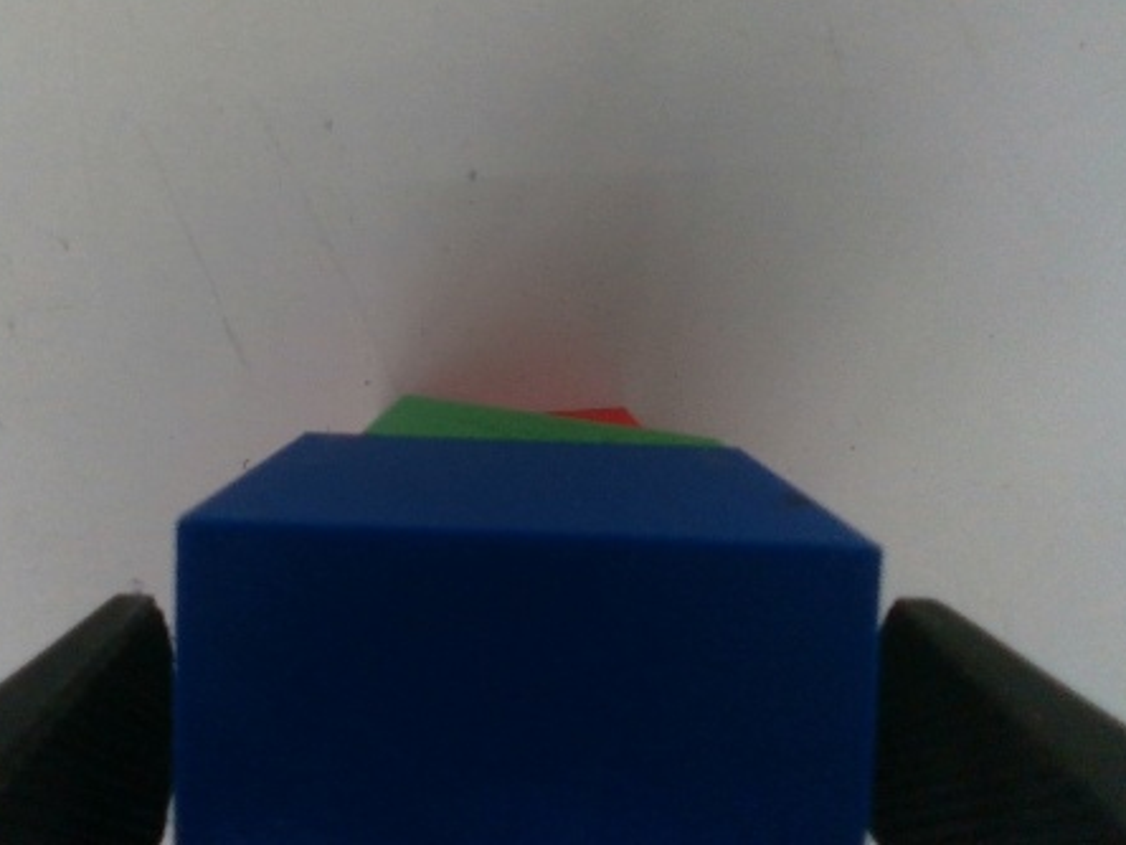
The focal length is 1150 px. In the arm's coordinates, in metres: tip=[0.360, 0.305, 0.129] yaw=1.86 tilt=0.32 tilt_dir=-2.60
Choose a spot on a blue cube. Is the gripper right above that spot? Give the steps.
Blue cube: at (531, 638)
Spot straight below the gripper: (513, 692)
Gap right in the image ≈ 0.002 m
Gap up in the image ≈ 0.009 m
Image right, in the arm's axes = (cos(yaw), sin(yaw)) = (cos(1.86), sin(1.86)) = (-0.285, 0.958)
Image up, in the arm's axes = (-sin(yaw), cos(yaw)) = (-0.958, -0.285)
Move = gap right × image right + gap up × image up = 0.002 × (-0.285, 0.958) + 0.009 × (-0.958, -0.285) = (-0.009, -0.001) m
Goal = tip + move = (0.360, 0.305) + (-0.009, -0.001) = (0.351, 0.304) m
Length of the move = √((-0.009)² + (-0.001)²) = 0.009 m
Lined up (within 0.02 m)? 0.009 < 0.02, so yes
